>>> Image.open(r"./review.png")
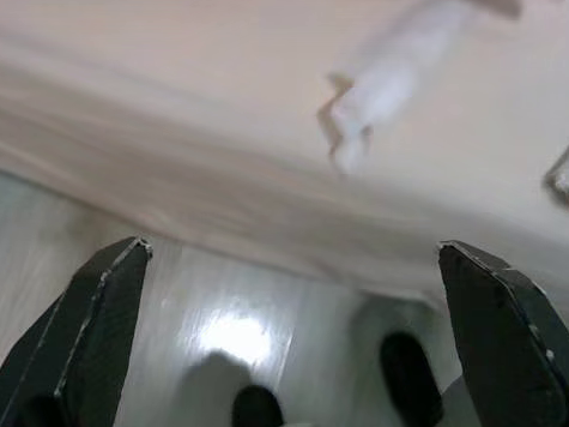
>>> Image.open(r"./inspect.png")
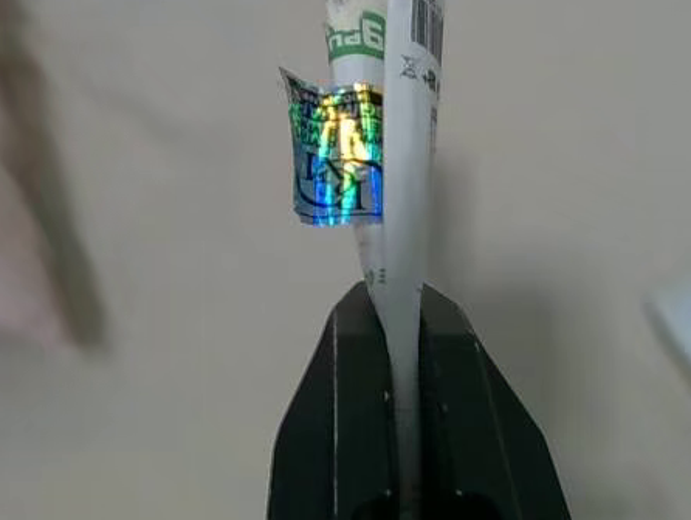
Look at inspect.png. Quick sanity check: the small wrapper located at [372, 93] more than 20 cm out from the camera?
nope
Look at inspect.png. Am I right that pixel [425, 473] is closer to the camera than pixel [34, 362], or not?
yep
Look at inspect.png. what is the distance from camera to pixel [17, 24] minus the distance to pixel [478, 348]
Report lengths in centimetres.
35.8 cm farther.
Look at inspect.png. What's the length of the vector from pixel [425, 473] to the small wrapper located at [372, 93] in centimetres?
Roughly 5.7 cm in a straight line.
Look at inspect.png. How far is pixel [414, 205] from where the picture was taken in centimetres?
Its depth is about 9.1 cm.
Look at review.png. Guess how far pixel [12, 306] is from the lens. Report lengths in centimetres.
It's 66.5 cm away.
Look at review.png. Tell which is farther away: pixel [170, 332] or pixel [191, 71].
Pixel [170, 332], it's more distant.
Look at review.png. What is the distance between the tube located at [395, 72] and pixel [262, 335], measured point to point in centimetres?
Approximately 46.4 cm.
